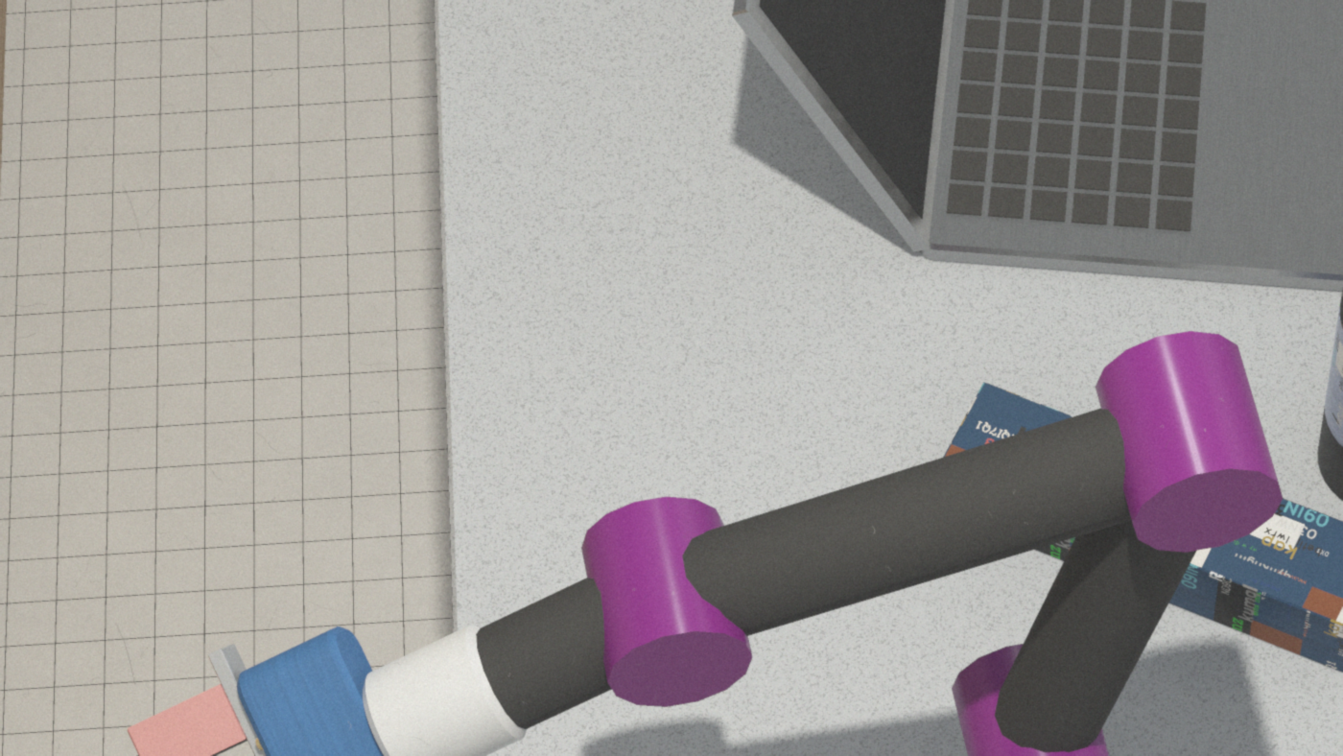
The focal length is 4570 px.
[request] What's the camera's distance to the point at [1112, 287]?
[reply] 2.07 meters
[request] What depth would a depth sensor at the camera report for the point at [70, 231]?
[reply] 2.94 meters
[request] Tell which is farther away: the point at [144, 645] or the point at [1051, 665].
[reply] the point at [144, 645]
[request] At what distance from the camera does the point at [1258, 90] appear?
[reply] 2.11 meters
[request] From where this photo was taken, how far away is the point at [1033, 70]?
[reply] 2.12 meters
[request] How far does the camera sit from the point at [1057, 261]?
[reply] 2.07 meters
